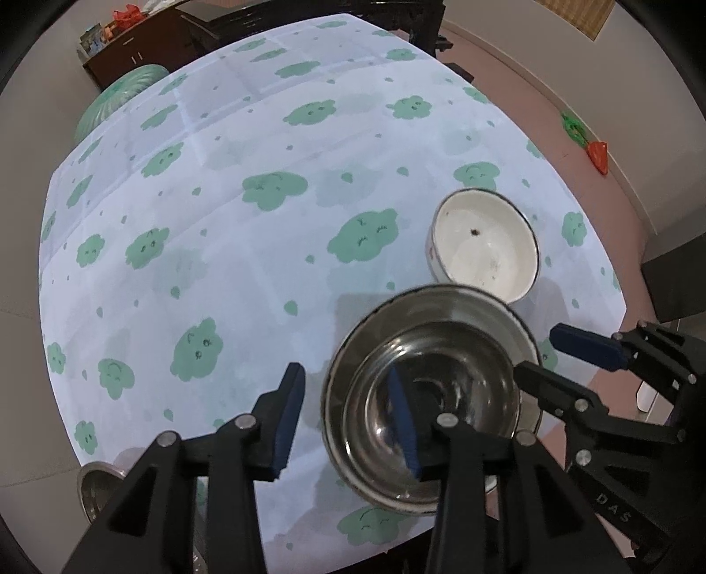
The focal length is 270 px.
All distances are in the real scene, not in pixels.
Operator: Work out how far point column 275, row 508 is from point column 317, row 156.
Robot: 35.6 cm.
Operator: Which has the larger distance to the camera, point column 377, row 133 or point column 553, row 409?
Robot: Point column 377, row 133.
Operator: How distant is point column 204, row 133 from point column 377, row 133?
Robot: 22.4 cm.
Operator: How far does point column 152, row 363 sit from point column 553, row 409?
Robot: 31.9 cm.
